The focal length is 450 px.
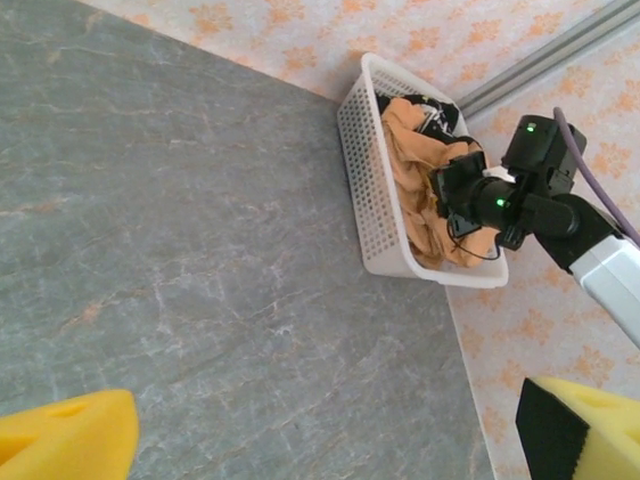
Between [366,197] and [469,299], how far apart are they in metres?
0.32

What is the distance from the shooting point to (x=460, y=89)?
801mm

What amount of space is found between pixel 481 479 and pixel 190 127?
62.9 centimetres

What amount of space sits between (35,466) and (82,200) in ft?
1.30

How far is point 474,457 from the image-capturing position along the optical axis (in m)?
0.66

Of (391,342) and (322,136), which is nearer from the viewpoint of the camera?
(391,342)

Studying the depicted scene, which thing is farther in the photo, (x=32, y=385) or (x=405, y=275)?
(x=405, y=275)

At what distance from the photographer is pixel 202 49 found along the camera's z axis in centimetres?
58.2

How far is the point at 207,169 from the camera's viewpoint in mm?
519

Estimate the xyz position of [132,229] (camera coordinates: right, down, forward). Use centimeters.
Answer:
(-18.2, -1.0, 43.3)

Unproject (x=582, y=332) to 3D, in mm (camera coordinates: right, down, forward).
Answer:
(394, 139, 668)

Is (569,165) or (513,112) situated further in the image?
(513,112)

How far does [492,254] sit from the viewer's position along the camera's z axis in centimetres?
63.9

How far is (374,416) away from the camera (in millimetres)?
556

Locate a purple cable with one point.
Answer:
(600, 193)

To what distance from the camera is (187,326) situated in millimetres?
437

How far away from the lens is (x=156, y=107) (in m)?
0.50

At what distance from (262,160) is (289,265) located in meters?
0.14
